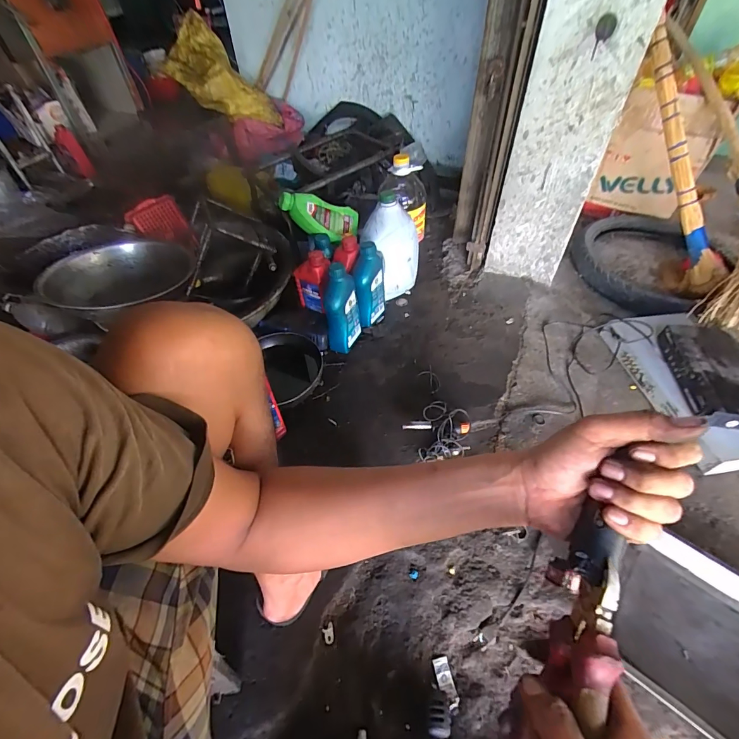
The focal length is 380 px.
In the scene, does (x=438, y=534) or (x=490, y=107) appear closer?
(x=438, y=534)

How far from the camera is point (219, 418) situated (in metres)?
0.38

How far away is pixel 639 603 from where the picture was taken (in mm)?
657

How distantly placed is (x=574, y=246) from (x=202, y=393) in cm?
137.2

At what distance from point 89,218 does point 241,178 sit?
1.836ft

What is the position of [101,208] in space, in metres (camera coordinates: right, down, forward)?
(-0.970, -0.583, 1.369)

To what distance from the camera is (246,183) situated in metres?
1.40

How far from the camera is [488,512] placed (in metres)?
0.33

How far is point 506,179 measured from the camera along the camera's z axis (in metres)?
1.04

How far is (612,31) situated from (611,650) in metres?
1.06

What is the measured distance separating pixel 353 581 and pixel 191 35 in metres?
1.88

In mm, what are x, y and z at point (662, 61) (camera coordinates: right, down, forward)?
(734, -771, 947)

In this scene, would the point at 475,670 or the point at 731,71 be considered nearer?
the point at 475,670

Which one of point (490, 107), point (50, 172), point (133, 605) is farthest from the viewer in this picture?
point (50, 172)

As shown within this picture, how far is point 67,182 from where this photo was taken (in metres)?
1.80

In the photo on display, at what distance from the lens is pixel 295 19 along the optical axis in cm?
141.3

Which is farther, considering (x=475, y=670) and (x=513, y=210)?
(x=513, y=210)

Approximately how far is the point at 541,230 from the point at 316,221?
0.65 m

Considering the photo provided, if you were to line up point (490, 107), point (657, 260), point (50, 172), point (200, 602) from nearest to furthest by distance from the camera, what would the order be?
point (200, 602), point (490, 107), point (657, 260), point (50, 172)

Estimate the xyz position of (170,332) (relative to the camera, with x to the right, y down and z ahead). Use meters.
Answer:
(-0.176, -0.033, 0.335)

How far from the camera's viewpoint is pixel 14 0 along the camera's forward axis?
138.4 cm

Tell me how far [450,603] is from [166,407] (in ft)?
1.97

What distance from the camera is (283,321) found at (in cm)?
108.3
